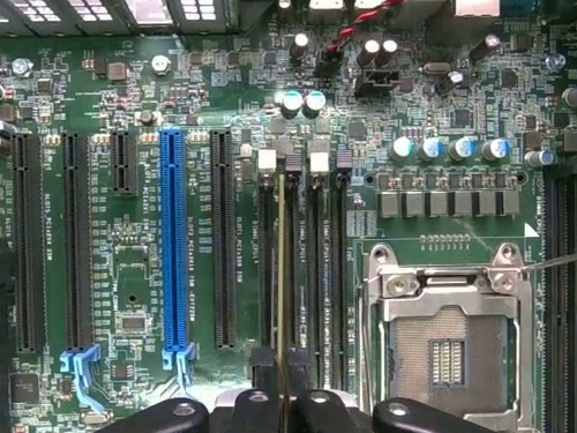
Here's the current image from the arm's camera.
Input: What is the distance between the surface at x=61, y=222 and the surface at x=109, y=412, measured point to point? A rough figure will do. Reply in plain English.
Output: Looks like 85 mm.
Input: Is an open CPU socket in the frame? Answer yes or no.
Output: Yes
